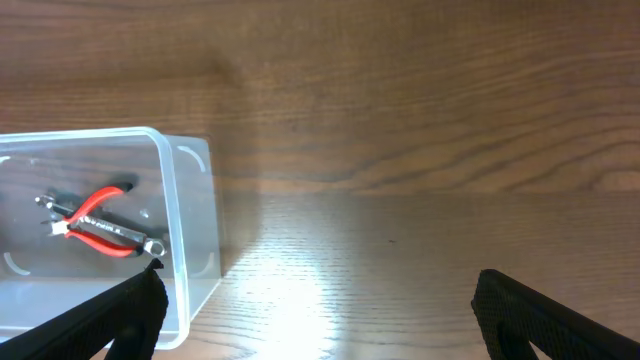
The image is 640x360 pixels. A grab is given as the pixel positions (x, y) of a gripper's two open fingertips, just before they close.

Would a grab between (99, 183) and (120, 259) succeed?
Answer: Yes

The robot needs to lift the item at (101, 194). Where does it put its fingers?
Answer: [[86, 246], [96, 178]]

